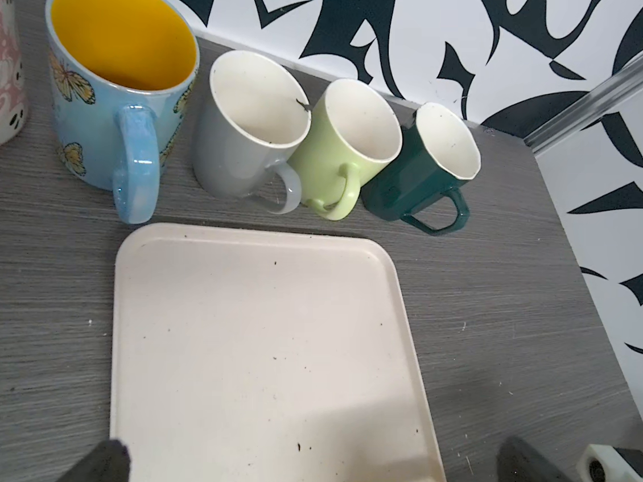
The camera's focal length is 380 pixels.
Prompt: Is my hand over to the left of the dark green mug at (436, 163)?
Response: yes

Prompt: Which direction, right or left, takes the gripper farther from the light green mug at (345, 158)?
Response: left

